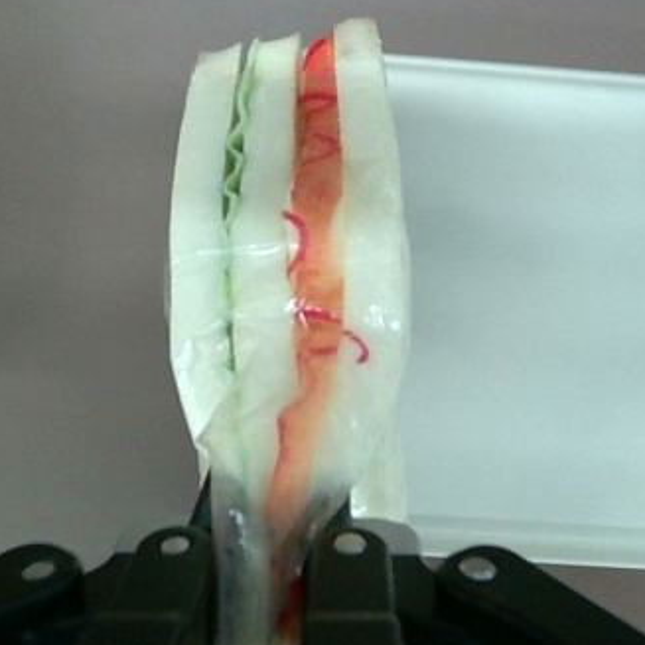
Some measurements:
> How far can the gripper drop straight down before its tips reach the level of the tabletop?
~0.213m
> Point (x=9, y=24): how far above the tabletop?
~0.000m
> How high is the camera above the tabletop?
~0.351m
